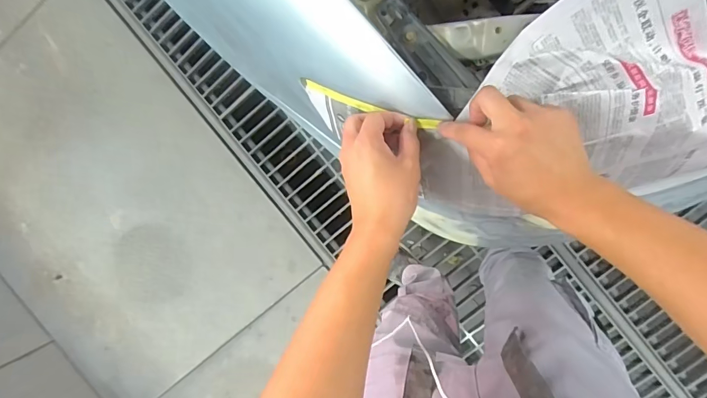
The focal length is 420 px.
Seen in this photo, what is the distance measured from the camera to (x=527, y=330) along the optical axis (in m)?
0.554

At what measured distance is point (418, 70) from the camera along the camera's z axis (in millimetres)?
447

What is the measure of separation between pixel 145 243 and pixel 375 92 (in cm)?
114.2

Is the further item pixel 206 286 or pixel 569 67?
pixel 206 286

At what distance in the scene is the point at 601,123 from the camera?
1.443 feet

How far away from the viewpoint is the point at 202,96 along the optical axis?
4.235 ft

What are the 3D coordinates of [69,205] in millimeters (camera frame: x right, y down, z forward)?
(-912, 20, 1340)

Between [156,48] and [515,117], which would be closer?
[515,117]

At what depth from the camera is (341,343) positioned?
0.330 metres

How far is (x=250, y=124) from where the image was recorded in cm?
129.8

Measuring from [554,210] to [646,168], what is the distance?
0.766 ft

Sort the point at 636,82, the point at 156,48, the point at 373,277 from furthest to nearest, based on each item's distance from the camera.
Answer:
the point at 156,48 → the point at 636,82 → the point at 373,277

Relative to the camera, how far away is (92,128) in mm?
1356

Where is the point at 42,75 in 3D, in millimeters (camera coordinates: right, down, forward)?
(-999, -397, 1343)

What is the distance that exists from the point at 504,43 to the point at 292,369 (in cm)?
38.8

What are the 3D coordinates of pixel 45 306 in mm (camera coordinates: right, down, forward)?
(-973, 339, 1322)

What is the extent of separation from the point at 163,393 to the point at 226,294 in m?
0.378

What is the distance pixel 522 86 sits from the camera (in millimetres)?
438

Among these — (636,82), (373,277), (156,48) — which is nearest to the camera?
(373,277)

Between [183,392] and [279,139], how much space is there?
34.10 inches

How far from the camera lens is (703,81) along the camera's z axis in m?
0.449

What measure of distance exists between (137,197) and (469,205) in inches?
45.11
